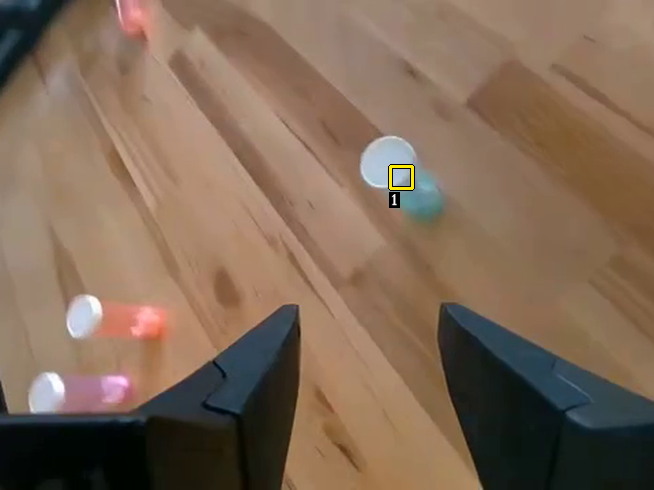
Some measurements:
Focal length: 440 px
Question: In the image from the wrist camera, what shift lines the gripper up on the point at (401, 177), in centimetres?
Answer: 2.0 cm right, 1.3 cm up

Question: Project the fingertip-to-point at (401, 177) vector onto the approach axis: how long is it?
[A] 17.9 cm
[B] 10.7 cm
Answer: [B] 10.7 cm

